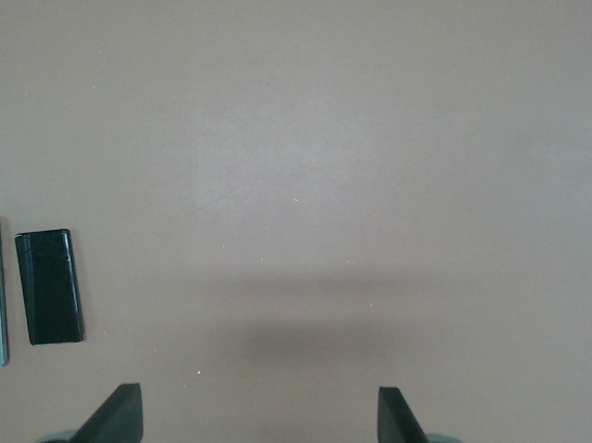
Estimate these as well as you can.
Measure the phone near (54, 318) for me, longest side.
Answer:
0.157 metres
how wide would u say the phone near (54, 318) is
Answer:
0.076 metres
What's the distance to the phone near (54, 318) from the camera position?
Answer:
0.552 metres
